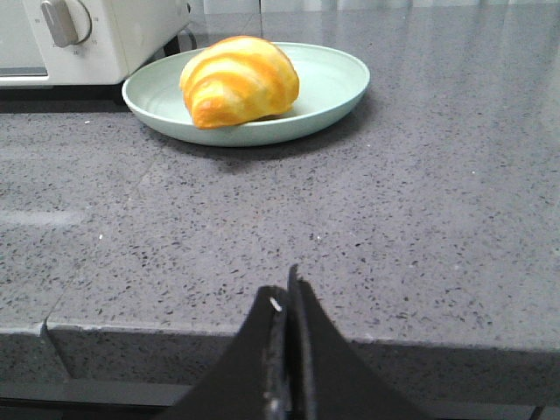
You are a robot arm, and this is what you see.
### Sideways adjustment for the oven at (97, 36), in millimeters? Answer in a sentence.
The left/right gap between the gripper fingers and the oven at (97, 36) measures 140 mm to the left.

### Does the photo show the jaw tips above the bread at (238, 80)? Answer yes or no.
No.

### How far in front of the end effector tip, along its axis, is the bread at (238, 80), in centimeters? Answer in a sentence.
In the pointing direction, the distance still to close between the jaws and the bread at (238, 80) is 17.4 cm.

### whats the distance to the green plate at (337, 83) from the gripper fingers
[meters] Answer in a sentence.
The Euclidean distance from the gripper fingertips to the green plate at (337, 83) is 0.298 m.

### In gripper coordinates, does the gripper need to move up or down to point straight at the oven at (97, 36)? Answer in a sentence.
In the tool frame, pointing straight at the oven at (97, 36) requires the gripper to move up.

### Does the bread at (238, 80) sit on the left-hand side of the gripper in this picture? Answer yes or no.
Yes.

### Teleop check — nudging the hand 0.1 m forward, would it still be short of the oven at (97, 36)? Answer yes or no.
Yes.

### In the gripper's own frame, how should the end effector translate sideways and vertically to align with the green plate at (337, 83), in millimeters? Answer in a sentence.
The sideways and vertical offset from the gripper's axis to the green plate at (337, 83) is 47 mm to the right and 34 mm up.

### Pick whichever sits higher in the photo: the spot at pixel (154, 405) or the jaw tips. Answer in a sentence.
The jaw tips are higher in the photo.

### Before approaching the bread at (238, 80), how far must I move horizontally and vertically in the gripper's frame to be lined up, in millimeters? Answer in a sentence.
The in-plane displacement from the gripper axis to the bread at (238, 80) amounts to 28 mm to the left and 46 mm up.

